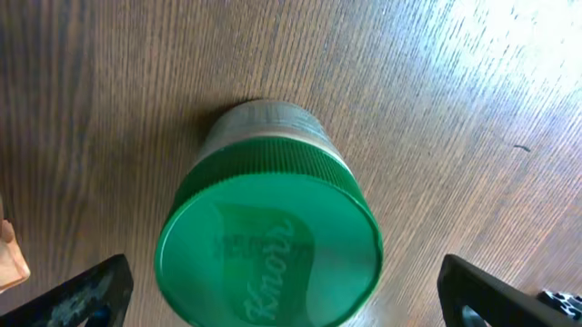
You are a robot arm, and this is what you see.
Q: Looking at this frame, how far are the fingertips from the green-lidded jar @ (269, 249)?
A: My estimate: 1.7 cm.
